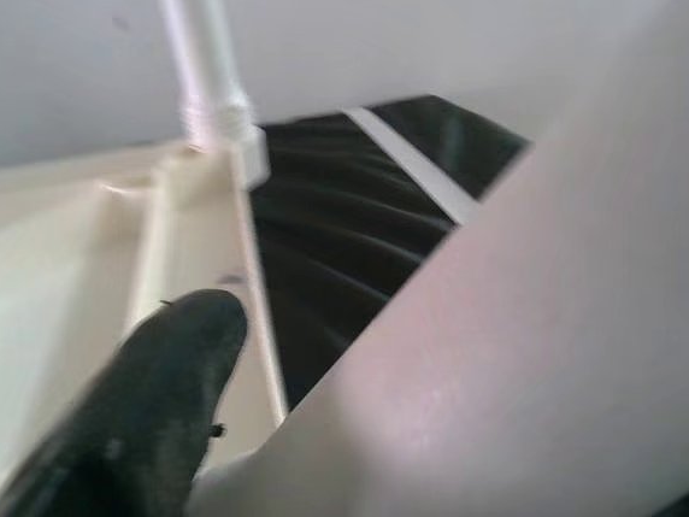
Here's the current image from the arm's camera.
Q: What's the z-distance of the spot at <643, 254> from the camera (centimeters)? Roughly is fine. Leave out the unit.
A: 6
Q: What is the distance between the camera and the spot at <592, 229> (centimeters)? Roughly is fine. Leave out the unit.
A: 7
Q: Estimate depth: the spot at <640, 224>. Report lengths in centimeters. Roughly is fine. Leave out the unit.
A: 6
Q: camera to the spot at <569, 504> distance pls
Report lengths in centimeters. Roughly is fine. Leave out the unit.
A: 6
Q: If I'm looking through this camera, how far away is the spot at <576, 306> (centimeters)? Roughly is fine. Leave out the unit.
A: 6
